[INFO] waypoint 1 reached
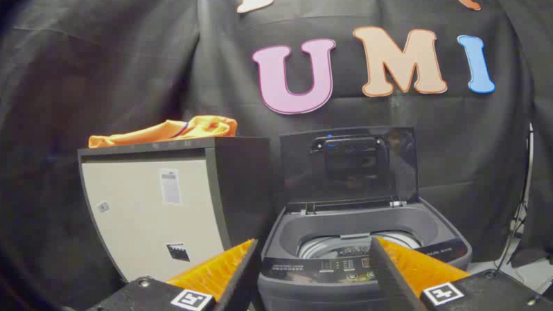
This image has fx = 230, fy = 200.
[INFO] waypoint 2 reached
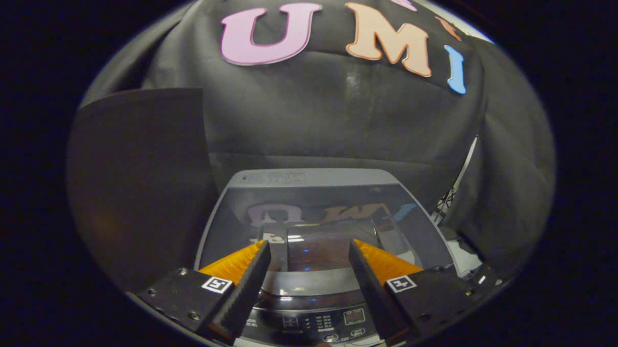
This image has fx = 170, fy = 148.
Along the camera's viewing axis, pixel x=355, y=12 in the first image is 65.4 cm out.
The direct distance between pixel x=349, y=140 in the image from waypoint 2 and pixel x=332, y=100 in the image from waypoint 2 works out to 14.5 cm.
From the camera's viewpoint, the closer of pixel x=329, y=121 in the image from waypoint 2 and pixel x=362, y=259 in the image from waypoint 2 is pixel x=362, y=259 in the image from waypoint 2.
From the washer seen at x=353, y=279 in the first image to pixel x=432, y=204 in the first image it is 63.6 cm.
